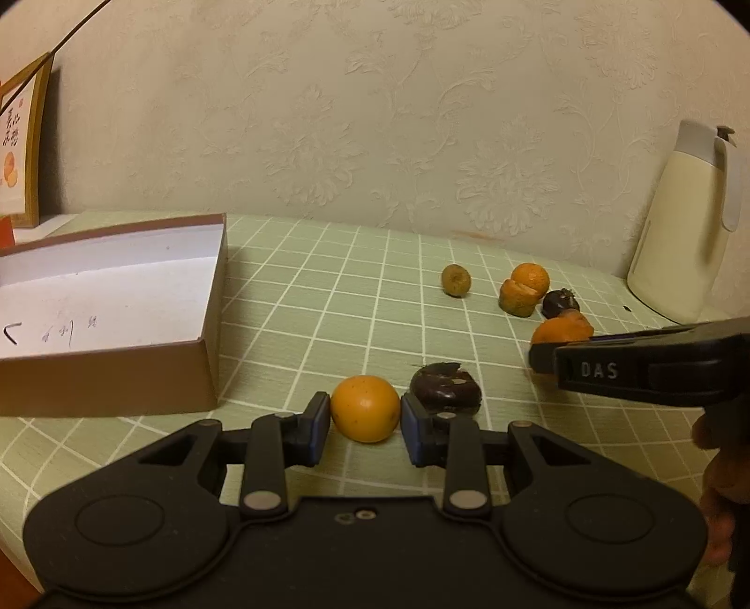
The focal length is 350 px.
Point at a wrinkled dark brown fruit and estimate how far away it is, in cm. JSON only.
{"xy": [446, 389], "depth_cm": 17.5}
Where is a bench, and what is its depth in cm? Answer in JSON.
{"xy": [328, 319], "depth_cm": 25.7}
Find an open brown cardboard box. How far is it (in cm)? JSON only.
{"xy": [206, 337], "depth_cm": 15.7}
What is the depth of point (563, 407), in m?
0.197
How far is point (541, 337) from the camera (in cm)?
20.6
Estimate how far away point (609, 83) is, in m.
0.308
